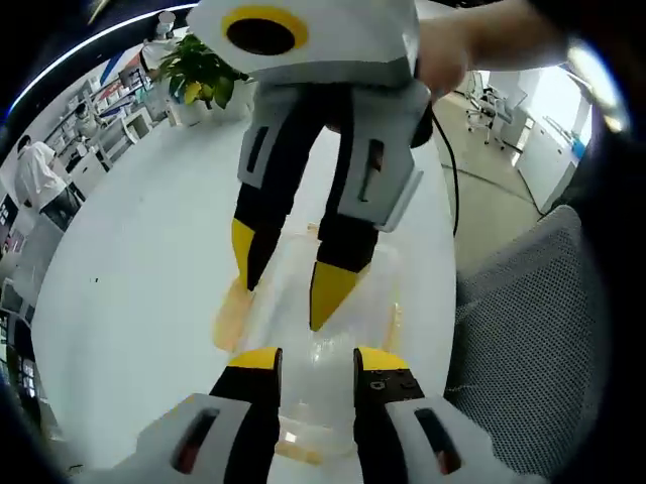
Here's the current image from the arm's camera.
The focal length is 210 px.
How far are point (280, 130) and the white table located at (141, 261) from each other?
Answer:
about 13.7 inches
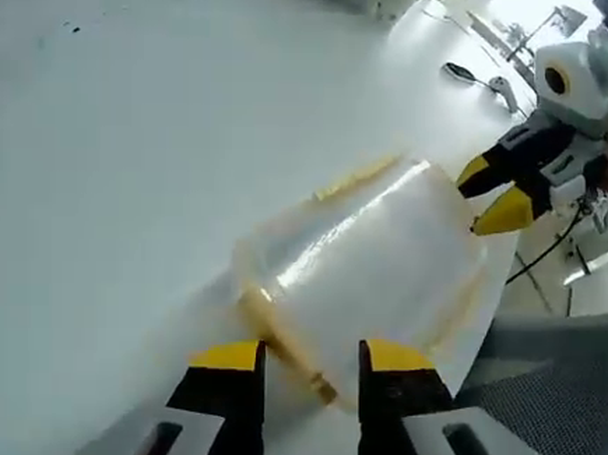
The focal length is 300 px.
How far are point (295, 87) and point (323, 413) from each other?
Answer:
about 12.7 inches
